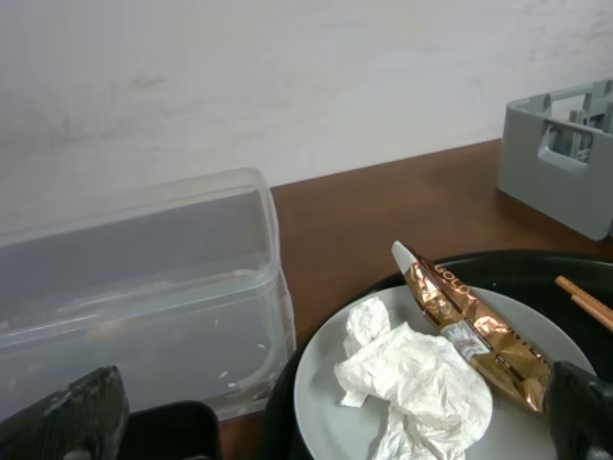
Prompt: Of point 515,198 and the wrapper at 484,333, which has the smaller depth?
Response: the wrapper at 484,333

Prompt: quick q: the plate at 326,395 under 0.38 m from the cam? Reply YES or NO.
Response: YES

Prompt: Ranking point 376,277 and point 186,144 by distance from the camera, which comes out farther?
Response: point 186,144

